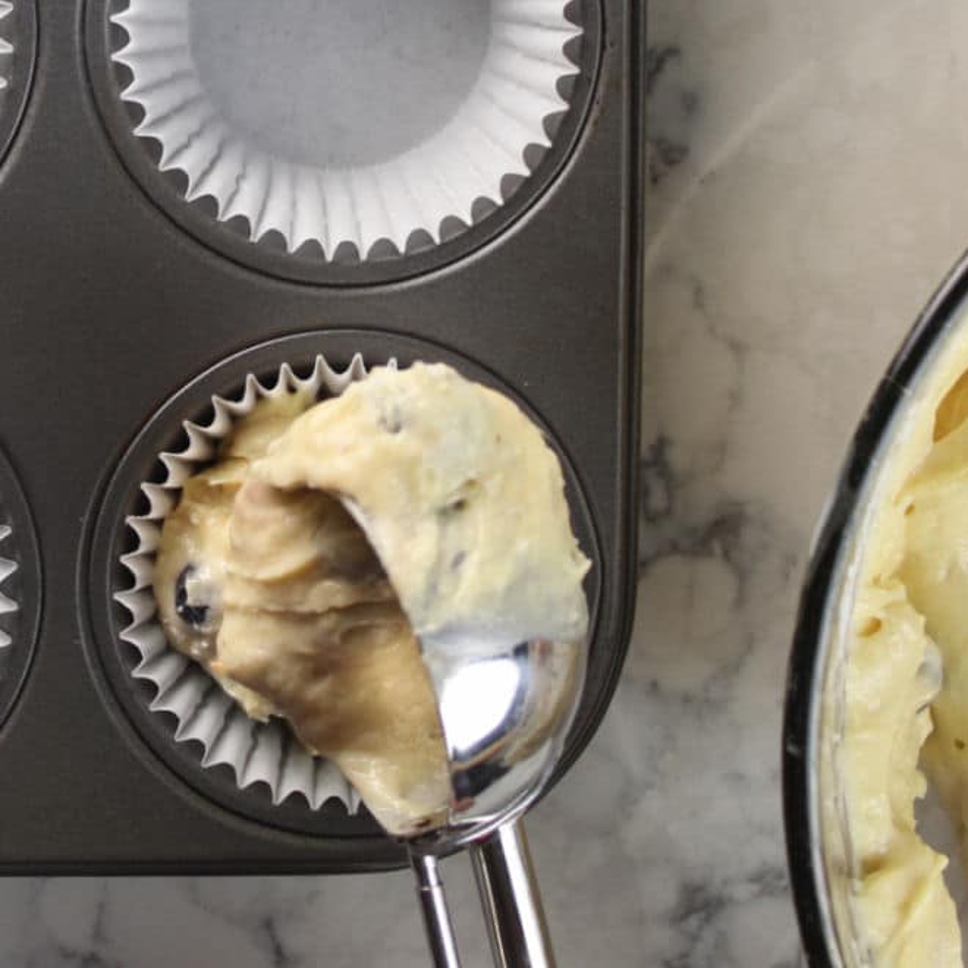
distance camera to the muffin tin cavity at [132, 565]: 14 inches
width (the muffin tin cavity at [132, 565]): 3 inches
